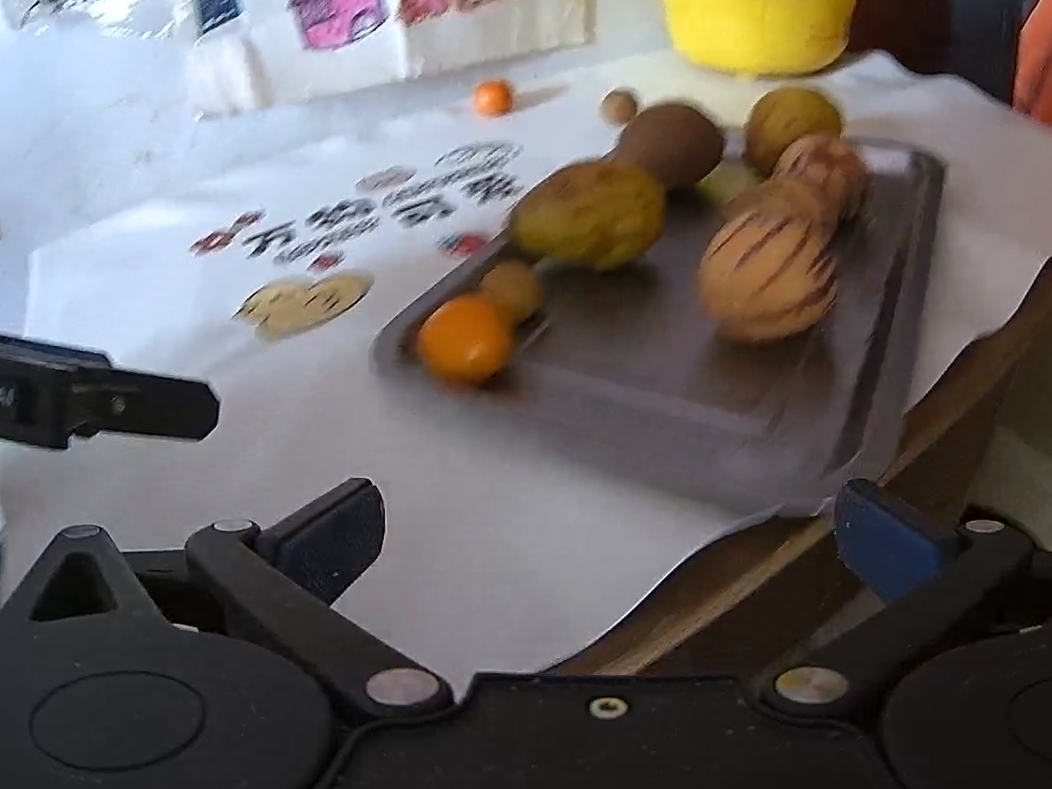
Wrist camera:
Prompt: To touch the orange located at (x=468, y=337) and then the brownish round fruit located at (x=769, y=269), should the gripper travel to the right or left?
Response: right

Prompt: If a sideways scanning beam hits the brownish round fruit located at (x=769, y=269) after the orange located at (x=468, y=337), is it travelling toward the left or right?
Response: right

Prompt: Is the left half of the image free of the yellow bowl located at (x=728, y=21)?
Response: yes

